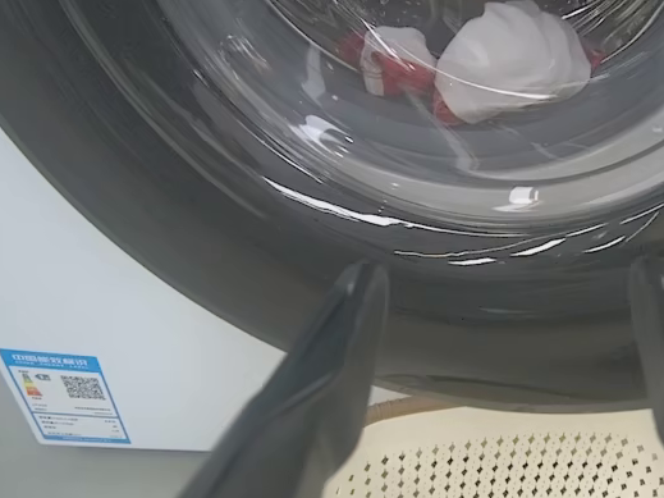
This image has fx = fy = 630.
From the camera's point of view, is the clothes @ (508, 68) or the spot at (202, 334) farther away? the spot at (202, 334)
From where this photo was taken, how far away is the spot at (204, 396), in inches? roughly 19.5 in
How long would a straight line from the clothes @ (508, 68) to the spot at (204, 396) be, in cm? roughly 31.8 cm
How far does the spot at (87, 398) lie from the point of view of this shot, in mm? roughly 515 mm
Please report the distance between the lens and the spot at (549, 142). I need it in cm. roughly 34.7 cm
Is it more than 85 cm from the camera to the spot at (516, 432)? no
